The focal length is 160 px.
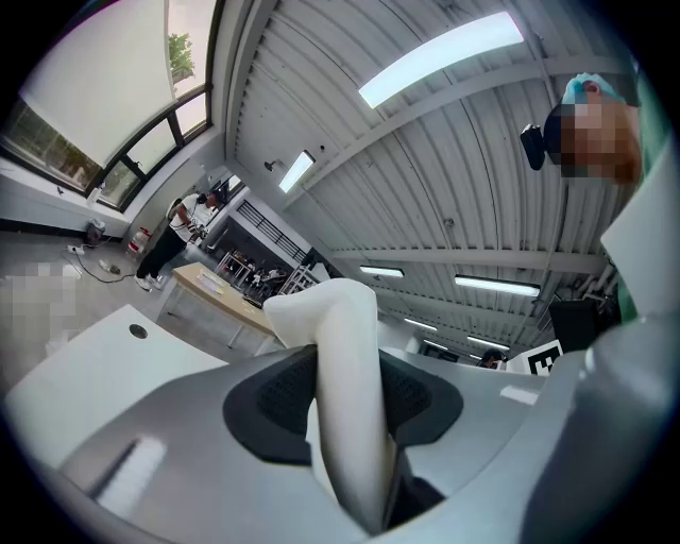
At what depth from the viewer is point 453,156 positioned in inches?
44.19

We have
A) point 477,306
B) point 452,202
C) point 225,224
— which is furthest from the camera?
point 225,224

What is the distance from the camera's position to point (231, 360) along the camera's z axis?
1510 mm

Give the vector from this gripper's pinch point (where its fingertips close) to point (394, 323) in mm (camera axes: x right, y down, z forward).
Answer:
(1790, 1692, 4674)

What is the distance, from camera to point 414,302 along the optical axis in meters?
4.159

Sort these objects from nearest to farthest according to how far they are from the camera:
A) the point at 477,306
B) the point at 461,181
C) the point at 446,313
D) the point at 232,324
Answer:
the point at 461,181 < the point at 232,324 < the point at 477,306 < the point at 446,313

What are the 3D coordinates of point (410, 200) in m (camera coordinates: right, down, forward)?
(0.930, -0.882, 1.859)

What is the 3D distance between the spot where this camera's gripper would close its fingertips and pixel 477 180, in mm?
1935

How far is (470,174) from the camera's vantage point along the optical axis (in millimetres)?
1159

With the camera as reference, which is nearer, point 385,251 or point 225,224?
point 385,251

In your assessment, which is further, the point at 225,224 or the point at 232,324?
the point at 225,224

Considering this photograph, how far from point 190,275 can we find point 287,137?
7.364 feet

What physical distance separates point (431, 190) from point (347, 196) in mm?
1287

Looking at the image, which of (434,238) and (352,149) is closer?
(352,149)

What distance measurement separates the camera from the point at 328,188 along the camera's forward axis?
2.523 metres

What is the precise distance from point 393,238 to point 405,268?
92.2 centimetres

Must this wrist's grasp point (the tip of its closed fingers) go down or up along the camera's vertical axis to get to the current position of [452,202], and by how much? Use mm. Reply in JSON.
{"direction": "up", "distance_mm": 809}

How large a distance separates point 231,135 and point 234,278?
3994 mm

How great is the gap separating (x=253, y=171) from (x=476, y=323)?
22.126 ft

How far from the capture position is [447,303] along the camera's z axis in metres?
3.343

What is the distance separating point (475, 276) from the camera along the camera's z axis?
178.2 centimetres

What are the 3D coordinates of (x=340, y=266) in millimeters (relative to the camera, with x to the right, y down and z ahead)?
(70, -80, 4769)

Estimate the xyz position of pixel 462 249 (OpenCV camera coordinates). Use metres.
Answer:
(1.779, -0.281, 1.942)

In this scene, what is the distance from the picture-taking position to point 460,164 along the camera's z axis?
1.129m

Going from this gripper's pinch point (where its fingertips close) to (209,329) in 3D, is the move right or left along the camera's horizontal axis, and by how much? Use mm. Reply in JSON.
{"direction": "left", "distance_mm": 1759}

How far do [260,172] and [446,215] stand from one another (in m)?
3.689

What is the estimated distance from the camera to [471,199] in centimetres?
133.7
